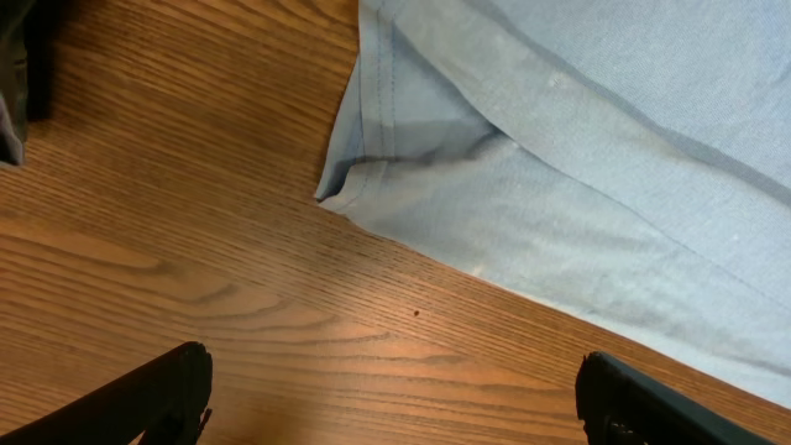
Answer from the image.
The camera is separated from the cloth at pixel x=559, y=142 by 19 centimeters.
The in-plane displacement between the gripper axis and the cloth at pixel x=559, y=142 amounts to 8 centimeters to the right and 2 centimeters up.
